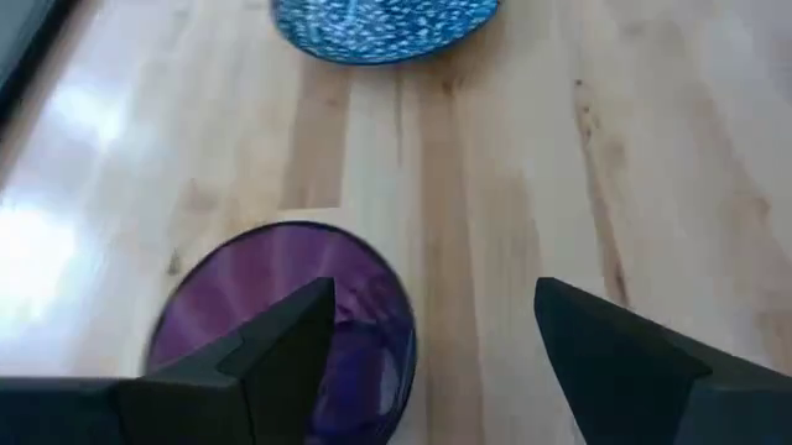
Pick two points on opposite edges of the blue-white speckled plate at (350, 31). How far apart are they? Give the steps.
Actual size ≈ 15.7 cm
Opposite edges: (282, 32), (469, 32)
Size in pixels = 469 − 282 = 187 px
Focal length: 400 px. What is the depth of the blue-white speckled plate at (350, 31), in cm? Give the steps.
Depth = focal length × actual size ÷ size in pixels = 400 × 15.7 ÷ 187 = 33.6 cm
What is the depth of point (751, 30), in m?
0.310
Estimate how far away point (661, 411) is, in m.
0.063
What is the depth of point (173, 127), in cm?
33.5
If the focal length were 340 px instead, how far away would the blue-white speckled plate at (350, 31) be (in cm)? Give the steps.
Depth = focal length × actual size ÷ size in pixels = 340 × 15.7 ÷ 187 = 28.5 cm
